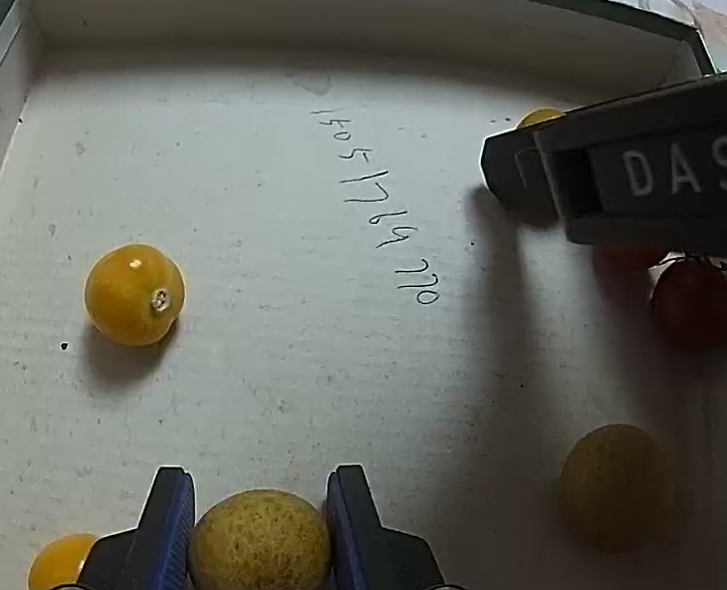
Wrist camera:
Please determine how far apart the surface at (x=506, y=196) and the surface at (x=421, y=184) are. (in cm) Number only. Answer: 2.3
Between the surface at (x=506, y=196) and the surface at (x=111, y=571), which is further from where the shot was taken? Answer: surface at (x=506, y=196)
From the camera's point of view, which is nearer: the surface at (x=416, y=357) or the surface at (x=166, y=498)? Answer: surface at (x=166, y=498)
nearer the camera? the surface at (x=421, y=184) or the surface at (x=467, y=533) Answer: surface at (x=467, y=533)
